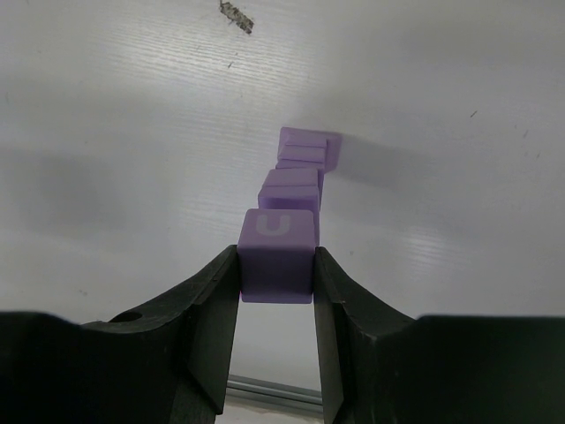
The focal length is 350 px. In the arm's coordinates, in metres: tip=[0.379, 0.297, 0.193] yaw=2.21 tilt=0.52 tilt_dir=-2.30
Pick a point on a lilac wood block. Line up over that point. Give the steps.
Lilac wood block: at (295, 177)
Going straight down, the gripper lands at: (276, 253)
Offset right in the picture ≈ 0.002 m
Offset up in the picture ≈ 0.020 m
Picture right, in the arm's axes = (cos(yaw), sin(yaw)) = (cos(2.21), sin(2.21)) = (-0.597, 0.803)
Picture up, in the arm's axes = (-sin(yaw), cos(yaw)) = (-0.803, -0.597)
Move = offset right · picture right + offset up · picture up = 0.002 · (-0.597, 0.803) + 0.020 · (-0.803, -0.597) = (-0.017, -0.010) m
New position = tip + move = (0.379, 0.297) + (-0.017, -0.010) = (0.362, 0.287) m
Distance to move = √((-0.017)² + (-0.010)²) = 0.01972 m
Lined up already (within 0.02 m)? 0.01972 < 0.02, so yes
